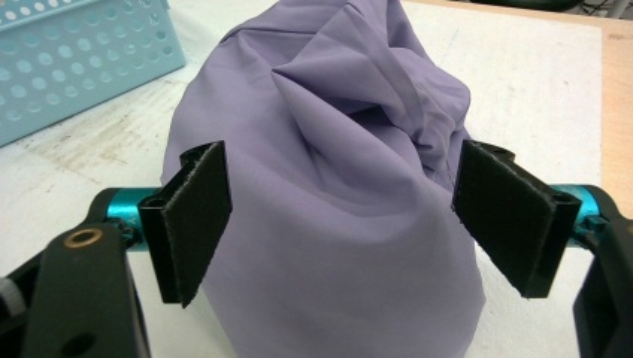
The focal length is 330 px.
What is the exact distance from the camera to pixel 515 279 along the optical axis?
0.256ft

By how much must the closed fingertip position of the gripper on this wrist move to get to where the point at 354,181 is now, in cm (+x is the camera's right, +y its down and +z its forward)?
(0.6, -0.6, 1.2)

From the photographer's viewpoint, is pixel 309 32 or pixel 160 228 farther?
pixel 309 32

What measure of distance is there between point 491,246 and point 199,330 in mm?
143

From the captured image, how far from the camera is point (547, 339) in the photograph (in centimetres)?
14.7

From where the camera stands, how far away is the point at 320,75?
13.1 centimetres

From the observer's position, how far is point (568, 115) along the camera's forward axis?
0.789 ft

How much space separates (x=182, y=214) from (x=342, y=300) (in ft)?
0.24

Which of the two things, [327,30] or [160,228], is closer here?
[160,228]

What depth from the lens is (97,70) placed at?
0.943ft

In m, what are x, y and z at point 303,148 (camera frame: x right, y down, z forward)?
(-0.005, -0.013, 0.135)

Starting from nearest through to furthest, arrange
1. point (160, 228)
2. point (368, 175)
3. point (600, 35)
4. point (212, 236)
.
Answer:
point (160, 228) < point (212, 236) < point (368, 175) < point (600, 35)

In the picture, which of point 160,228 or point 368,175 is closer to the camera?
point 160,228

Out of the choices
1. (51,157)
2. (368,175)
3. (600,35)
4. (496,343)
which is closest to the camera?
(368,175)

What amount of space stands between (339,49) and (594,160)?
195mm

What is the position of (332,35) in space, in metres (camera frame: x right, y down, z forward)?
(0.007, -0.060, 0.135)

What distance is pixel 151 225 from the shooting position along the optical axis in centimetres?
6.9

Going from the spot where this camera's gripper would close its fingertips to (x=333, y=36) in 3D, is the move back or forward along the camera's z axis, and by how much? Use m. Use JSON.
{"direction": "forward", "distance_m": 0.022}

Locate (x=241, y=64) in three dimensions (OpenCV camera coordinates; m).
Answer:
(-0.038, -0.058, 0.165)

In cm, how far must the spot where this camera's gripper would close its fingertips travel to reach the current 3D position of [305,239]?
2.1

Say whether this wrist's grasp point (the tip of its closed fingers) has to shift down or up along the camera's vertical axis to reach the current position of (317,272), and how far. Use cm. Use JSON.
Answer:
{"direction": "down", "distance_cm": 2.8}

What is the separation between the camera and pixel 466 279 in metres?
0.12

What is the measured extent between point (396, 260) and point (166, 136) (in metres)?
0.22

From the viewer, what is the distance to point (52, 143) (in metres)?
0.27

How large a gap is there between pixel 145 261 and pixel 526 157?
9.93 inches

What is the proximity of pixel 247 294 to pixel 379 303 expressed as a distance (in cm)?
5.2

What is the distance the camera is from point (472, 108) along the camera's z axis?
25.5 centimetres
